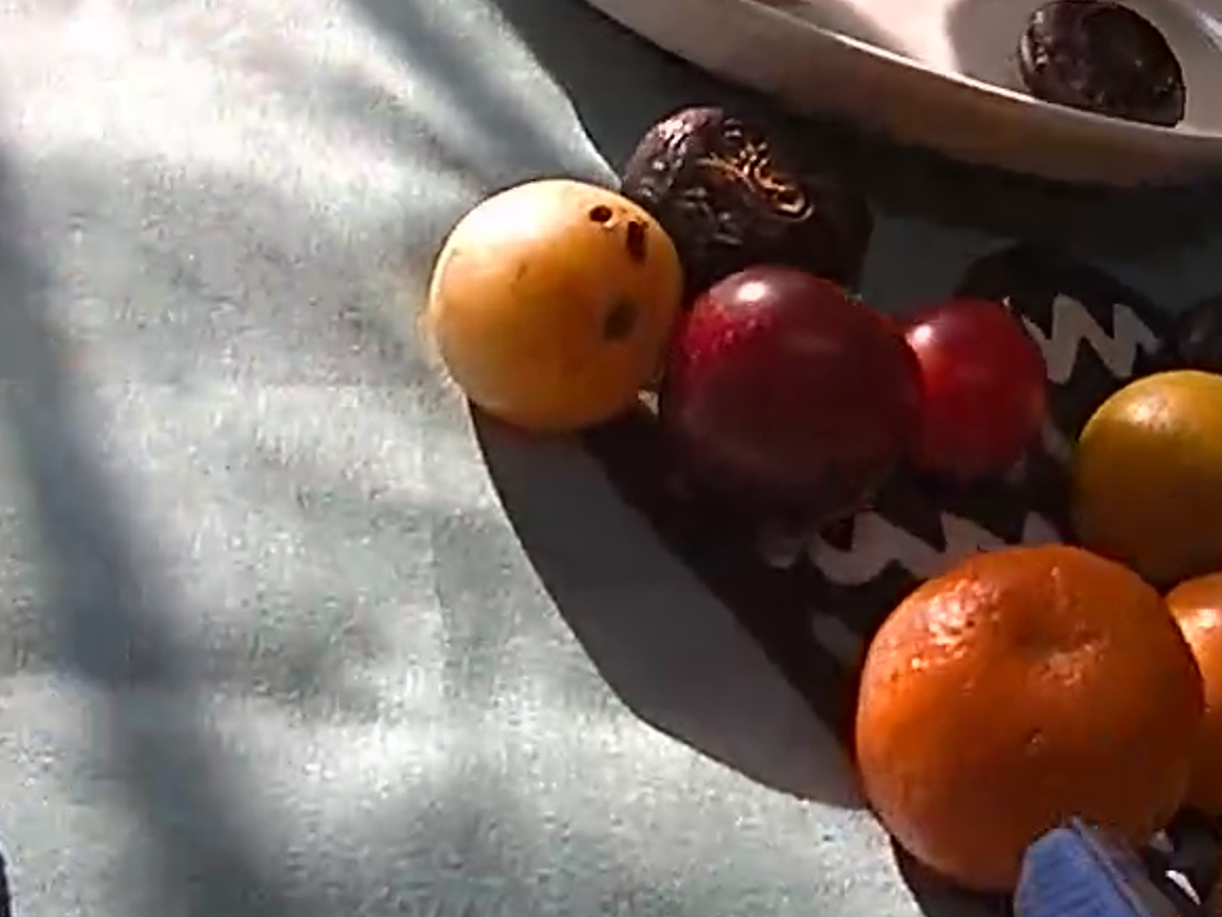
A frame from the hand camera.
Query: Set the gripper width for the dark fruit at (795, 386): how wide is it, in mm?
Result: Best guess: 38mm.
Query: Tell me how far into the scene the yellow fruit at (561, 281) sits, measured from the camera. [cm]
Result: 18.7cm from the camera.
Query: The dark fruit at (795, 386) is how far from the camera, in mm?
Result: Its depth is about 181mm.
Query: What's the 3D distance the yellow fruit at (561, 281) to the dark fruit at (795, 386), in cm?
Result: Somewhere around 3.7cm.
